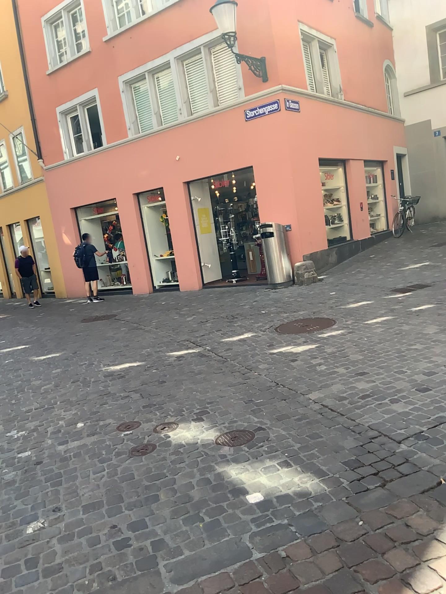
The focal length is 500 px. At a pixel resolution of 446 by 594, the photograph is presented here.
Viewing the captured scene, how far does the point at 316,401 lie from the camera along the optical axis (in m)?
3.57

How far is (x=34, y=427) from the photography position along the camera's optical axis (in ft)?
12.7

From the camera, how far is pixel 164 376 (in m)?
4.78

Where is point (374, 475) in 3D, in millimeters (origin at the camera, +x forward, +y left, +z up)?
(2480, -750, -903)

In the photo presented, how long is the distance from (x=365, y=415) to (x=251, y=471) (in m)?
0.94

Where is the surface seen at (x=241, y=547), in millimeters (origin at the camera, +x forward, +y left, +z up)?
(2061, -74, -1049)

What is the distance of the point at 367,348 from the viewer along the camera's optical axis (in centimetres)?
465

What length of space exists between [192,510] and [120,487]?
20.5 inches

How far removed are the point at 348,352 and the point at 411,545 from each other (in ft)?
8.98

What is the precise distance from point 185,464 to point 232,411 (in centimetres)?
82

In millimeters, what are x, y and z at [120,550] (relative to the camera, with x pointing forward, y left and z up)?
(2158, 448, -1109)

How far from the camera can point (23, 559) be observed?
222cm

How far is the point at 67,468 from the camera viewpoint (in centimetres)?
304

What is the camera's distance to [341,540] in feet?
6.63

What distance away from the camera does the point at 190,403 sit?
3.89 m

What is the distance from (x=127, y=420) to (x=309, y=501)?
1.76 meters

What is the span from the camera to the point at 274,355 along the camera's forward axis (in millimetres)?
4914
